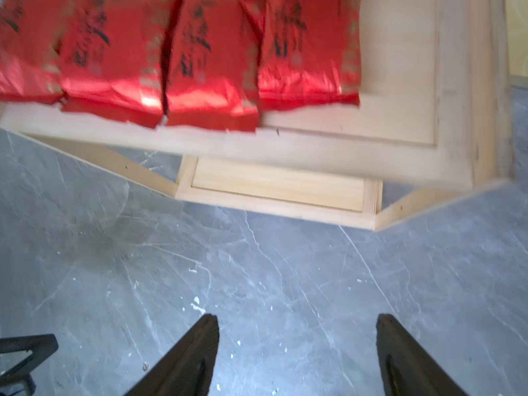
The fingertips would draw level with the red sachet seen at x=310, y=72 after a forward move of 72 mm.
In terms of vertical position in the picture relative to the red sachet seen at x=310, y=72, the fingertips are further down.
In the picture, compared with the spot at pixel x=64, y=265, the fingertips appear lower.
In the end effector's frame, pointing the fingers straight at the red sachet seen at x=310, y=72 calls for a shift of 8 mm right and 91 mm up.
